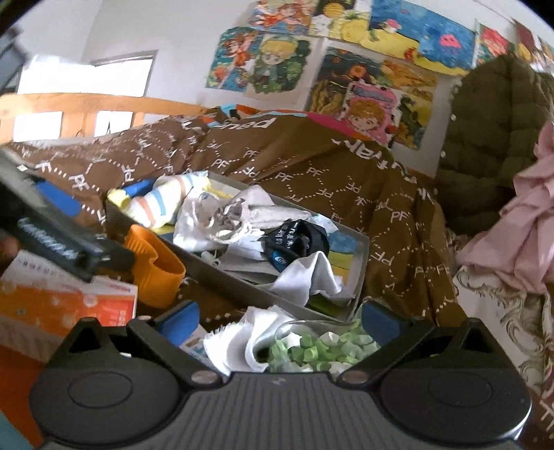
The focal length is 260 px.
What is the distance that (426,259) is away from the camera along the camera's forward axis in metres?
0.366

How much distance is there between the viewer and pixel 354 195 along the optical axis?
540 millimetres

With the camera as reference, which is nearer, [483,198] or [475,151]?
[483,198]

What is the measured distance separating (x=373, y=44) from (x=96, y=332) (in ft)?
4.145

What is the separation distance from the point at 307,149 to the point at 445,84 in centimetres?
81.0

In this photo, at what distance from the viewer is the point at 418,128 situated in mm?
898

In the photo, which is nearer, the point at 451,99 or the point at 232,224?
the point at 232,224

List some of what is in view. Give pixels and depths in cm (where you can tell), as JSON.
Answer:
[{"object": "orange elastic band", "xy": [152, 267]}, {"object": "white cloth", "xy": [235, 343], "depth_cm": 14.5}, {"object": "pink garment", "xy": [530, 228]}, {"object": "wooden bed rail", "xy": [87, 107], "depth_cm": 46.1}, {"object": "olive quilted jacket", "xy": [492, 138]}, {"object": "black cloth", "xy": [294, 239], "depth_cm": 33.0}]

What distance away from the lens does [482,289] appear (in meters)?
0.304

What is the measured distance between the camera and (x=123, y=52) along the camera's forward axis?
1220 millimetres

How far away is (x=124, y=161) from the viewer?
15.47 inches

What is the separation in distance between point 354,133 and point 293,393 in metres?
0.777

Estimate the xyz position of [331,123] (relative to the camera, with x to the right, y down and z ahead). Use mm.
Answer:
(155, -357, 715)

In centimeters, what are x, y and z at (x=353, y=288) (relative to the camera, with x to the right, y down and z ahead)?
(9.3, 6.1, 31.4)

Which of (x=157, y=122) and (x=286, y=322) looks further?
(x=157, y=122)

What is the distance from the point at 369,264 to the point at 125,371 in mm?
328

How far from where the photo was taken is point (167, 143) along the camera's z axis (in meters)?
0.587

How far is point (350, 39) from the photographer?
84.9 cm
